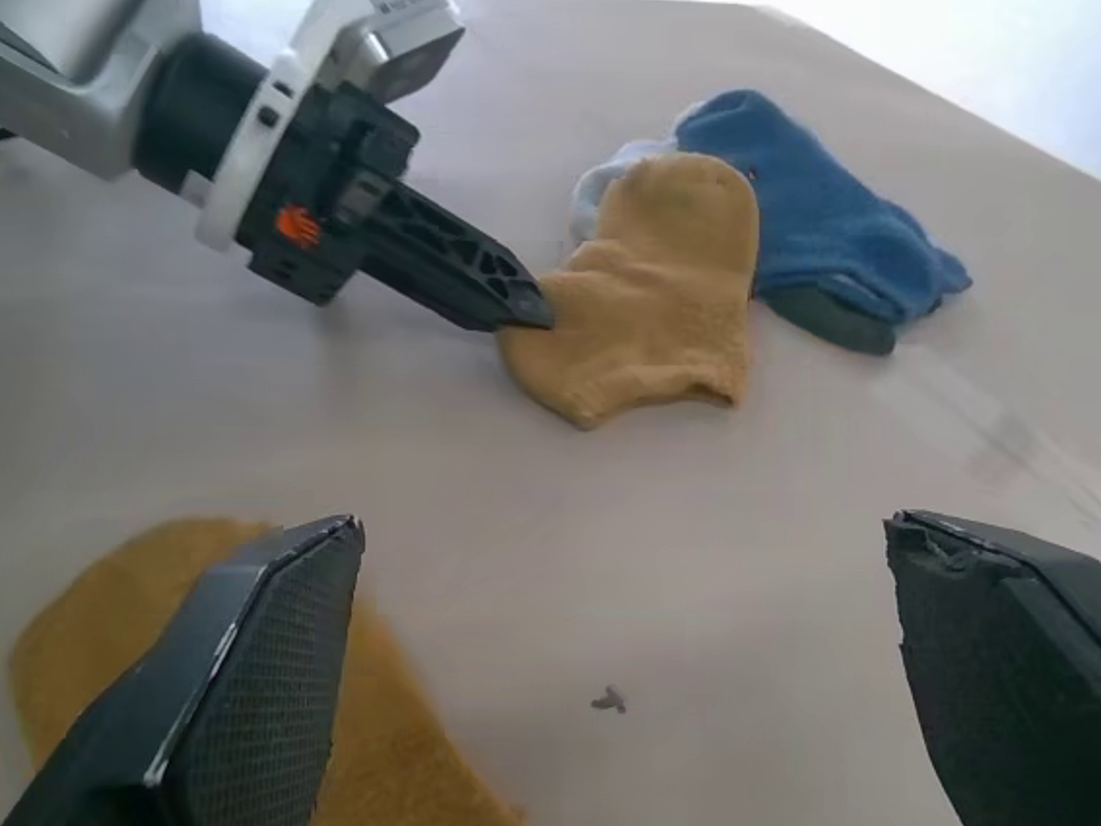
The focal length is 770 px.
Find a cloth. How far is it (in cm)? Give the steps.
Position in the image: (651, 298)
Edges: (582, 245), (747, 369)
Size in the image = sqrt((747 - 582)**2 + (369 - 245)**2) = 206 px
Physical size ~ 8.0 cm
Distance from the camera = focal length * physical size / size in the image = 770 * 8.0 / 206 = 29.9 cm
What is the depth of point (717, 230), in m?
0.307
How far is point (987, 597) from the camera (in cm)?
7.6
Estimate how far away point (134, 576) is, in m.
0.176
